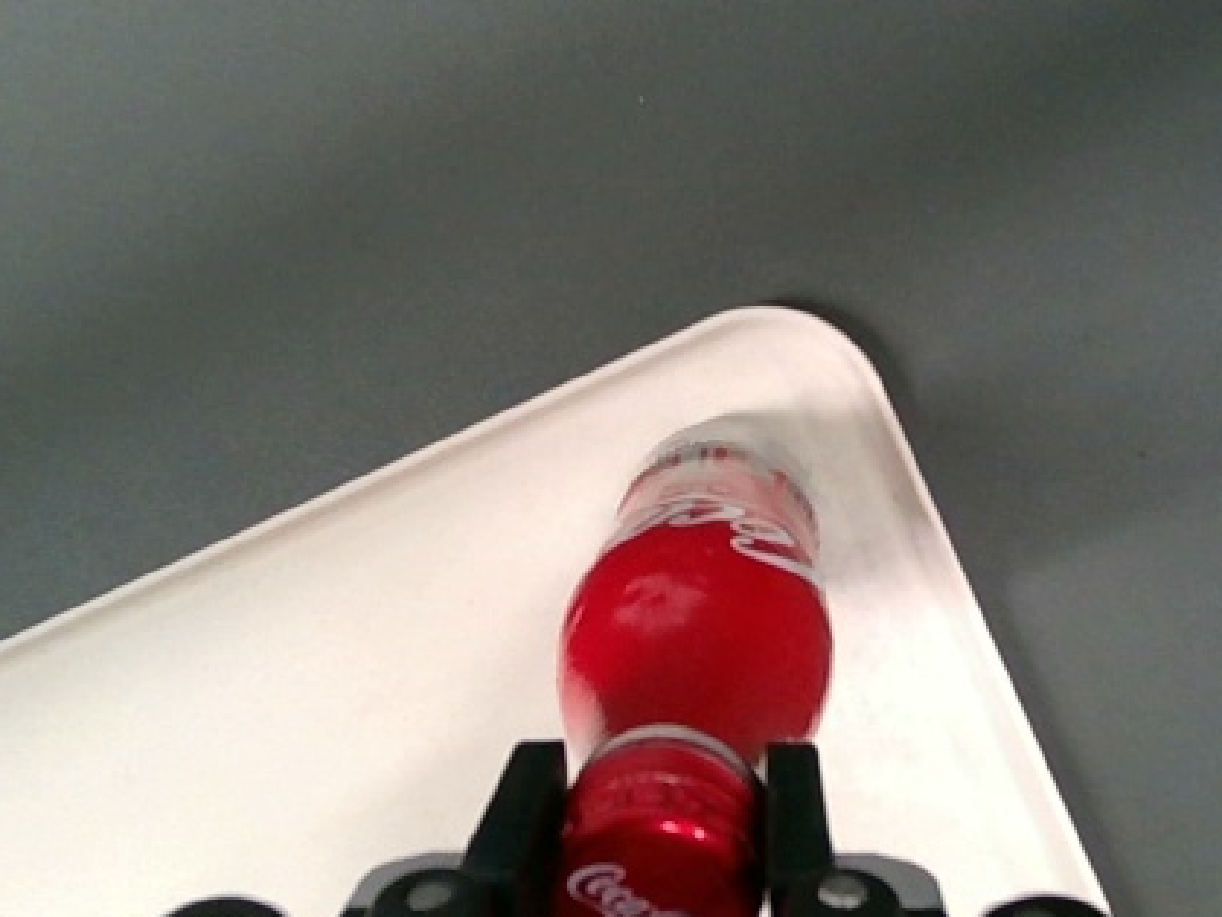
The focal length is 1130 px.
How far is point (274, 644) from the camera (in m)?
0.33
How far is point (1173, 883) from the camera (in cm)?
31.3
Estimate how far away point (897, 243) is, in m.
0.30
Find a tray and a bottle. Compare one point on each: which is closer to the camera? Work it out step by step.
Tray: pixel (283, 714), depth: about 33.3 cm
Bottle: pixel (696, 624), depth: about 16.9 cm
Compare the depths: 16.9 < 33.3
Closer to the camera: bottle
